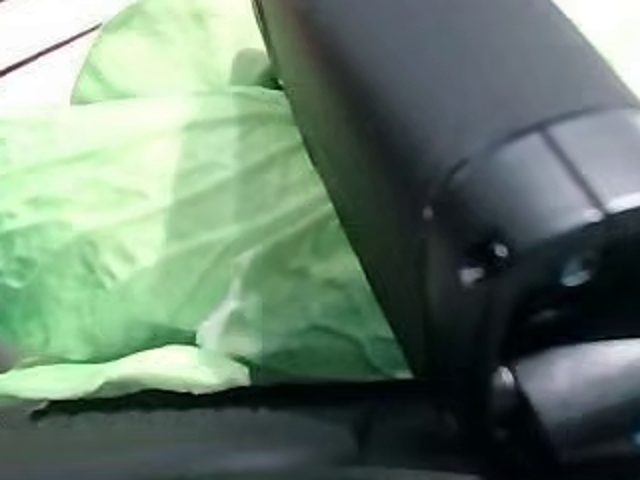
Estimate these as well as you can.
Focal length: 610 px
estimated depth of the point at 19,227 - 9 cm
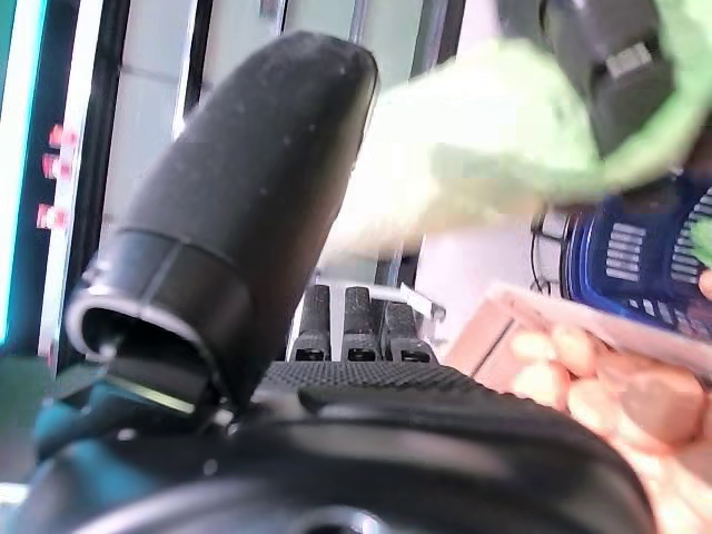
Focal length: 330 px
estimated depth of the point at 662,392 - 31 cm
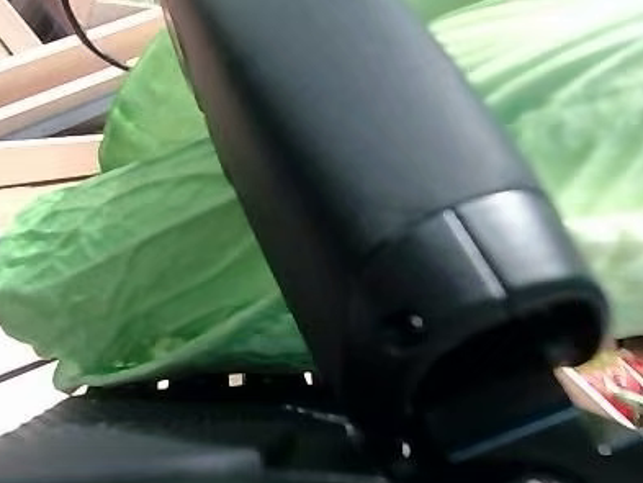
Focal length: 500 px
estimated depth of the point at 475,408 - 6 cm
